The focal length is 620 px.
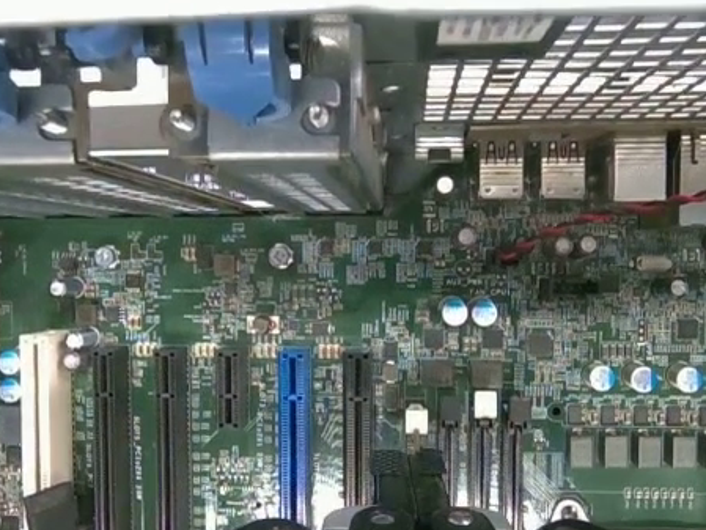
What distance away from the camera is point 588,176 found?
0.181 meters

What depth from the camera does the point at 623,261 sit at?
0.193m

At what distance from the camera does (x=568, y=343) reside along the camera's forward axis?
195 mm

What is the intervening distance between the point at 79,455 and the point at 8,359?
0.040m

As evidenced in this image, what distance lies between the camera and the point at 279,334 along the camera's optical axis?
203 millimetres

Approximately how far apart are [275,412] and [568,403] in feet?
0.309

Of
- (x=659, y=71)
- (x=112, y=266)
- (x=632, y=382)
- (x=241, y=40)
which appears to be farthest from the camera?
(x=112, y=266)

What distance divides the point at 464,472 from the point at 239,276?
96 mm

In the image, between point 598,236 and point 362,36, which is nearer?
point 362,36

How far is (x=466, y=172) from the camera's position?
0.194 meters

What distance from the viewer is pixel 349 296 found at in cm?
20.1

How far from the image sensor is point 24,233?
0.210 metres

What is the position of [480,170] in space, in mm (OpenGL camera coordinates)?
(37, 28, -181)

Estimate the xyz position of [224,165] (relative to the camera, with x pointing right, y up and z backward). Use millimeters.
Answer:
(-20, 15, -97)

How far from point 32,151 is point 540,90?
0.323 ft

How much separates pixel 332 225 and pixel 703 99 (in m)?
0.110

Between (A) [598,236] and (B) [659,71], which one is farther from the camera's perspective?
(A) [598,236]

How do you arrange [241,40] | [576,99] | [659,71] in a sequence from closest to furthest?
[241,40] < [659,71] < [576,99]

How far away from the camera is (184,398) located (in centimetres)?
20.4

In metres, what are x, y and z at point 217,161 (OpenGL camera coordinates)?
(-0.020, 0.016, -0.095)

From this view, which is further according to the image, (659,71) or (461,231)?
(461,231)

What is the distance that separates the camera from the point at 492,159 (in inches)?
7.09

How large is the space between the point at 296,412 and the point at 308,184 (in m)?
0.095
